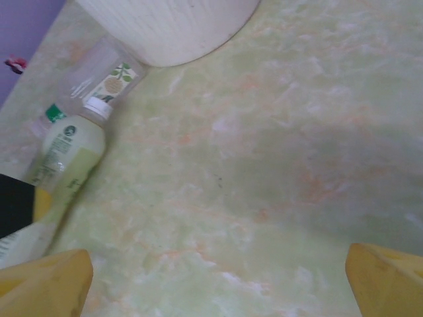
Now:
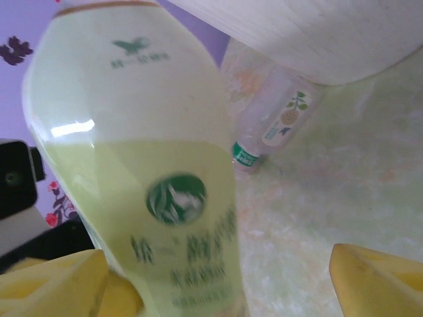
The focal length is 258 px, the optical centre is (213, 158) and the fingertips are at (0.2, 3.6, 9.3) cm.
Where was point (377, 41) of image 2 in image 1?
[187, 34]
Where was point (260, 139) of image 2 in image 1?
[81, 101]
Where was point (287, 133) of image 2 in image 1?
[111, 102]
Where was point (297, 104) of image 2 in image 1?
[121, 74]
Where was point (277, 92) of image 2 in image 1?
[103, 58]
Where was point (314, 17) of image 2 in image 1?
out of view
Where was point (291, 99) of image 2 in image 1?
[116, 68]
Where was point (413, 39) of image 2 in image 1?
[211, 41]
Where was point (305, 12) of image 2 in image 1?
out of view
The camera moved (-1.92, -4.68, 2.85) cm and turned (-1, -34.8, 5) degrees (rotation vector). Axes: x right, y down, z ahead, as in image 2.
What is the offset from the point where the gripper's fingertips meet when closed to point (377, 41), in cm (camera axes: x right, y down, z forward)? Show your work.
In image 1: (187, 34)
Lens distortion: small, but the point shifts too little to triangulate reliably
Depth ≈ 23.2 cm
Right of the camera ≈ 15.0 cm
Down from the camera ≈ -10.7 cm
From the fingertips = (right, down, depth) − fingertips = (15.0, -10.7, 23.2) − (0.2, 3.6, 9.3) = (14.8, -14.3, 13.9) cm
If I closed now, would that point be between the fingertips? no
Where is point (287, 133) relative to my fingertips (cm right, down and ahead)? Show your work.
In image 1: (111, 102)
Lens distortion: small
Corrected for the turn = (111, 102) rotated by (1, 34.8, -5) degrees = (269, 102)
Parallax in y = 102 − 133 = -31 px
Pixels from centre = 102 − 158 = -56 px
Depth = (focal length × move down − pixels from centre × move ahead) / parallax = (258 × (-4.68) − (-56) × 2.85) / (-31) = (-1207.44 − (-159.6)) / (-31) = -1047.84 / (-31) = 33.8 cm
Right of the camera = (x − centre x) × depth / focal length = (287 − 213) × 33.8 / 258 = 9.7 cm
Down from the camera = (y − centre y) × depth / focal length = (133 − 158) × 33.8 / 258 = -3.3 cm
From the fingertips = (right, down, depth) − fingertips = (9.7, -3.3, 33.8) − (0.2, 3.6, 9.3) = (9.5, -6.9, 24.5) cm
If I closed now, would that point be between the fingertips? no
